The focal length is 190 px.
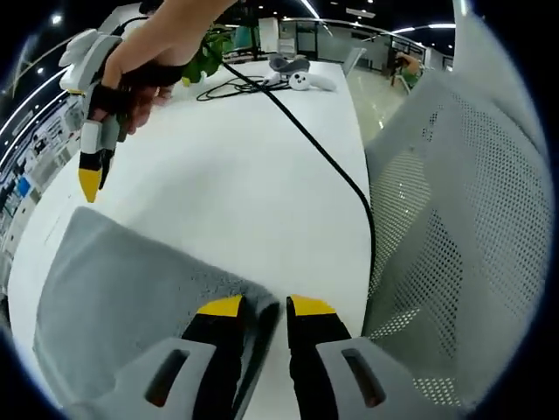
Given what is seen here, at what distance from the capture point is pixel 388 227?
0.490 ft

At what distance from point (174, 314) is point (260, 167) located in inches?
7.10

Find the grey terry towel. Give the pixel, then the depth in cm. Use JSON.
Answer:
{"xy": [131, 289], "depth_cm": 12.5}

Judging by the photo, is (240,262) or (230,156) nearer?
(240,262)

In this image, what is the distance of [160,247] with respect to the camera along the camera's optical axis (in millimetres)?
153

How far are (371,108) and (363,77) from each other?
2733mm

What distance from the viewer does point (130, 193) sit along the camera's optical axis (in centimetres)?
20.9

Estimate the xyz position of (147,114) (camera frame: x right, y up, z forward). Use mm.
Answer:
(-143, 111, 148)

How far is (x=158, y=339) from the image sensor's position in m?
0.10

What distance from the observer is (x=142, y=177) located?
230 millimetres

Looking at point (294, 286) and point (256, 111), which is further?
point (256, 111)

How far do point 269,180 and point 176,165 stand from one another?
0.14m

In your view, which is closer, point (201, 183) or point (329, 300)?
point (329, 300)

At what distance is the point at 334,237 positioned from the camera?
0.15 metres

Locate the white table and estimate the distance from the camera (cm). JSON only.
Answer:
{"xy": [253, 166], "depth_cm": 21.9}

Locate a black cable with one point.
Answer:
[327,156]

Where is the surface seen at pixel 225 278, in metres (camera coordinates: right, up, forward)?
(-0.038, -0.051, 0.134)

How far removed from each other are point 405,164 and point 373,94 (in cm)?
411.8

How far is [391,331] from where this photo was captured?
0.301 feet

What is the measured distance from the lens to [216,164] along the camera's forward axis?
0.746ft
